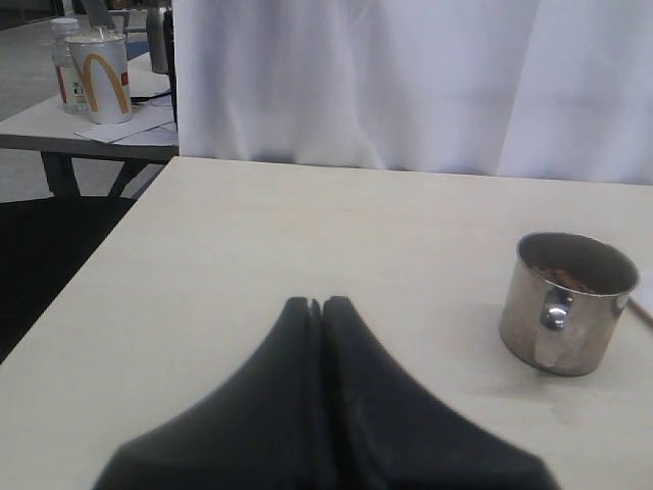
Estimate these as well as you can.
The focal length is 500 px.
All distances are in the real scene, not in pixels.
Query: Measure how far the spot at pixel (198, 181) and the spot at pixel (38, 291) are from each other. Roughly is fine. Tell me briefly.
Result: Best guess: 223 mm.
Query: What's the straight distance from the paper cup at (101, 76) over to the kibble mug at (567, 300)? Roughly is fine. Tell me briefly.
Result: The distance is about 758 mm.
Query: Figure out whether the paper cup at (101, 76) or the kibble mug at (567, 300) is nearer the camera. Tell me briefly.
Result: The kibble mug is in front.
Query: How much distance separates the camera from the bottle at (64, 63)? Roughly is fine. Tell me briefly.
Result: The depth is 876 mm.
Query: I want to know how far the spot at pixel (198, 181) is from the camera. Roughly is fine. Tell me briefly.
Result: That's 645 mm.
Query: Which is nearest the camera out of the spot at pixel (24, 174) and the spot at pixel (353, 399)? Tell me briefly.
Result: That's the spot at pixel (353, 399).
